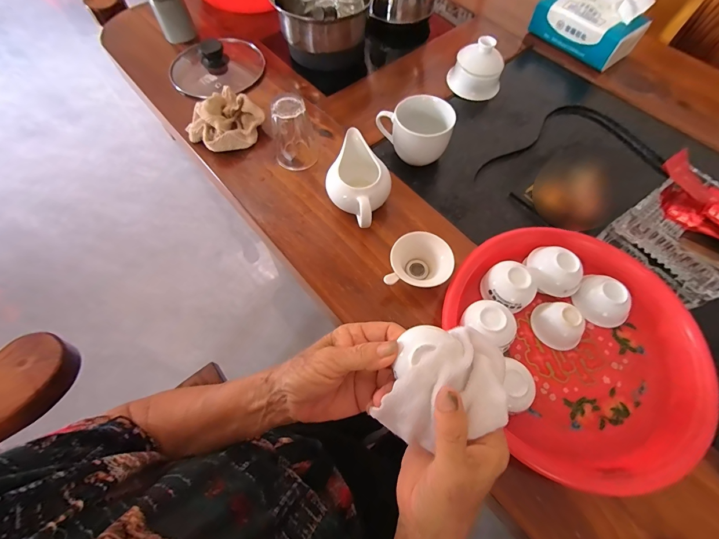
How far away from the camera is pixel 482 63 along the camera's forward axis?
0.504 metres

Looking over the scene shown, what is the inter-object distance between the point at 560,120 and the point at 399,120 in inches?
11.19

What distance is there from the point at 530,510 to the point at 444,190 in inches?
14.14

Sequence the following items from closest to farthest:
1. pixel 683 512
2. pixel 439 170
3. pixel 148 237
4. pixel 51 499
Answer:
pixel 51 499
pixel 683 512
pixel 439 170
pixel 148 237

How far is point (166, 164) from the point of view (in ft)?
4.481

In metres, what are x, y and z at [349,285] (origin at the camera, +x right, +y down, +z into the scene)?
(-0.012, 0.018, 0.381)

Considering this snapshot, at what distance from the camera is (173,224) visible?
4.213 ft

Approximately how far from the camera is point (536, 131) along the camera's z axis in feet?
1.664

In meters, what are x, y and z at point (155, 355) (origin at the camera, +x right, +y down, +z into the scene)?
(-0.630, 0.266, 1.020)

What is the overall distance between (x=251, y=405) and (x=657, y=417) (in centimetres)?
37.6

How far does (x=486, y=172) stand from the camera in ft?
1.534

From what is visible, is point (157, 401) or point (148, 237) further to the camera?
point (148, 237)

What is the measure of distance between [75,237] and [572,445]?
1649mm

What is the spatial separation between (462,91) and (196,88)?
18.58 inches

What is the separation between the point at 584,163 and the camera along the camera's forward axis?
1.396 ft

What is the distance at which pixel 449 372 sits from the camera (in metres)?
0.227

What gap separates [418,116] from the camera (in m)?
0.419

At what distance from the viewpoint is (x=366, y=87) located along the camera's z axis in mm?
520

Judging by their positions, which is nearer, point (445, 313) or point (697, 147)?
point (445, 313)

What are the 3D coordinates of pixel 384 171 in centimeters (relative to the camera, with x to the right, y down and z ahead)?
(3.0, -11.8, 39.4)

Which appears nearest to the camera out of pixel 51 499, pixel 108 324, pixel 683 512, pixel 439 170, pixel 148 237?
pixel 51 499

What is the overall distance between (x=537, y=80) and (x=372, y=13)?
335 mm
